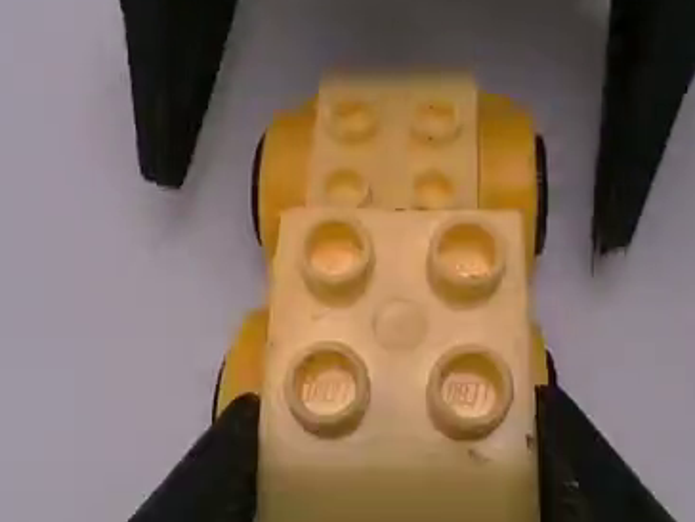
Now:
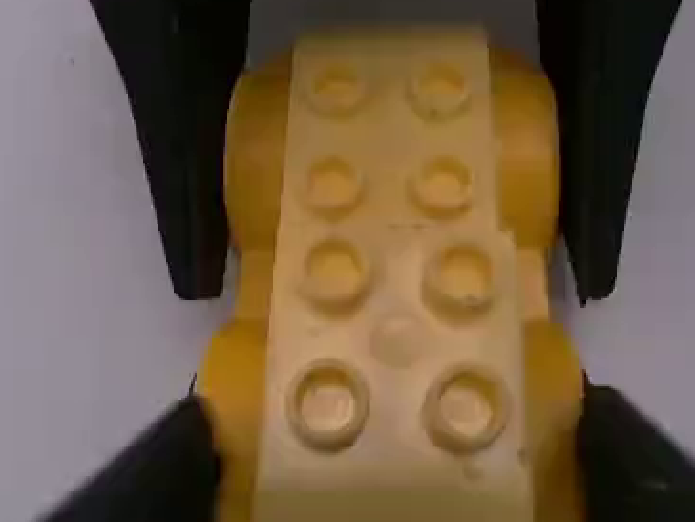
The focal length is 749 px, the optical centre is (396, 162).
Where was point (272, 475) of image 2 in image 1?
moved
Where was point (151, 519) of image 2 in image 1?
on the gripper
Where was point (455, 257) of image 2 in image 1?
moved
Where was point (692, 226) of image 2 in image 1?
out of view
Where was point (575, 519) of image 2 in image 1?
on the gripper
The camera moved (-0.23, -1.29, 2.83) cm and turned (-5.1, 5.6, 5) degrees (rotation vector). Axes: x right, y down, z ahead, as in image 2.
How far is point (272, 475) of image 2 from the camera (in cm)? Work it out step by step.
Match in image 1: it moved, so can't triangulate
Depth by eye ~ 8.5 cm
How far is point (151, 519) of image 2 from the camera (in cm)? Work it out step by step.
Match in image 1: it moves with the camera, so can't triangulate
Depth by eye ~ 6.3 cm
